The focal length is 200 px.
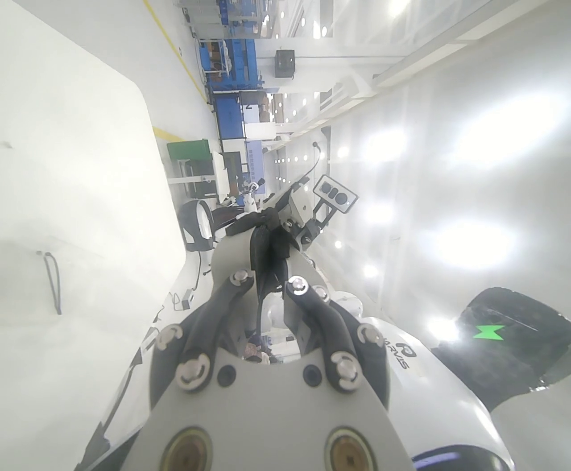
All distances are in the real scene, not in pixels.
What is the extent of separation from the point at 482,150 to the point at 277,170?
235.95 inches

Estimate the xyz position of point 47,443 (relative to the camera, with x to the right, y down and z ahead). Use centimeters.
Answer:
(-28.5, 26.2, 24.9)

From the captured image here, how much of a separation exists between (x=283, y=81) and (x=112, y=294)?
306.82 inches

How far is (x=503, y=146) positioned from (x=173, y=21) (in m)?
7.011

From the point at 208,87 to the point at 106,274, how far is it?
727.7cm

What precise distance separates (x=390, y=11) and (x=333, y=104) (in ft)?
8.541

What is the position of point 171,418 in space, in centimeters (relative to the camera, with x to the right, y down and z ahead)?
(-3.2, 5.7, 6.1)

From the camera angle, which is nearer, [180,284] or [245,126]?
[180,284]

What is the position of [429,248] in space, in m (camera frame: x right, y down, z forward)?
(4.199, 0.401, 5.385)

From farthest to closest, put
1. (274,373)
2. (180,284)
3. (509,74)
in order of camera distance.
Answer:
1. (509,74)
2. (180,284)
3. (274,373)

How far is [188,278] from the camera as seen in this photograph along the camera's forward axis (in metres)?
2.896

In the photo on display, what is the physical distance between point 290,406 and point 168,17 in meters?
5.018

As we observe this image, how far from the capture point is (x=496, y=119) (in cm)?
446.4

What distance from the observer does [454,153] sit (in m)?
5.132

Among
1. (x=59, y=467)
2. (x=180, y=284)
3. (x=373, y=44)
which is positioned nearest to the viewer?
(x=59, y=467)

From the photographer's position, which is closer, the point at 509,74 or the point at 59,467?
the point at 59,467

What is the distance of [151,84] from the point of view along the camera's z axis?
2.389m

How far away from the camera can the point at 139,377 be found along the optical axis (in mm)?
1552

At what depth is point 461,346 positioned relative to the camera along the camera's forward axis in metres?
0.447

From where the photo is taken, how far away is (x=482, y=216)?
14.959 ft

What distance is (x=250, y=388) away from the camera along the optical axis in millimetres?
66

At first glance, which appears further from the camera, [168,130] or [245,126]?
[245,126]

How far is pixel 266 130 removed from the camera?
7360 mm
